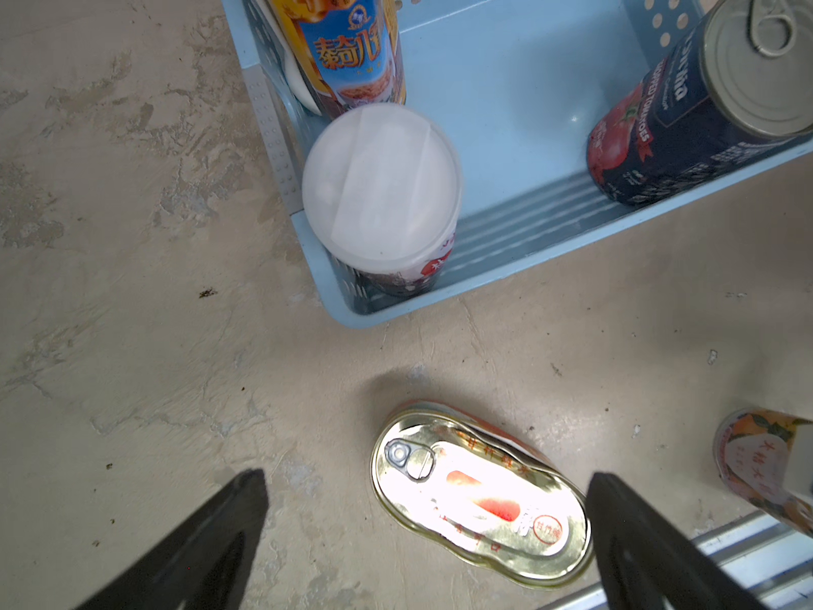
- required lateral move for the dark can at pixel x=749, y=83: Right
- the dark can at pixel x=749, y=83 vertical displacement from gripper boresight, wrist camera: 9.9 cm up
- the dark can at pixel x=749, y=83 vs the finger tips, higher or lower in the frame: Higher
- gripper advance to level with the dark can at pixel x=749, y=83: 11.5 cm
